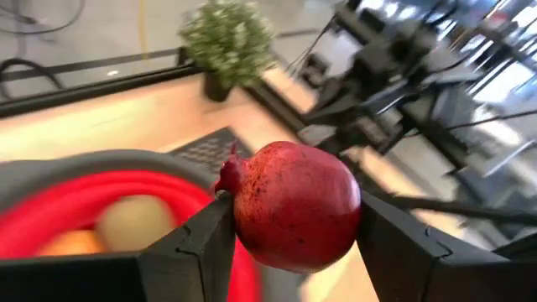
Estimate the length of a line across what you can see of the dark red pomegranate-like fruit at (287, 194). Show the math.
Real size ≈ 4.1 cm
Opposite edges: (273, 266), (298, 145)
Size in pixels = √((298 − 273)² + (266 − 145)²) = 124 px
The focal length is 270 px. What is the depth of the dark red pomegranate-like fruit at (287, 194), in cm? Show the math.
Depth = focal length × real size ÷ size in pixels = 270 × 4.1 ÷ 124 = 8.9 cm
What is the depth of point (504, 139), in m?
0.991
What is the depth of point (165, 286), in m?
0.047
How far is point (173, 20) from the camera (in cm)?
244.7
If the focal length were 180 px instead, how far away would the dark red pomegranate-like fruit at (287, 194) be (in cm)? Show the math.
Depth = focal length × real size ÷ size in pixels = 180 × 4.1 ÷ 124 = 6.0 cm
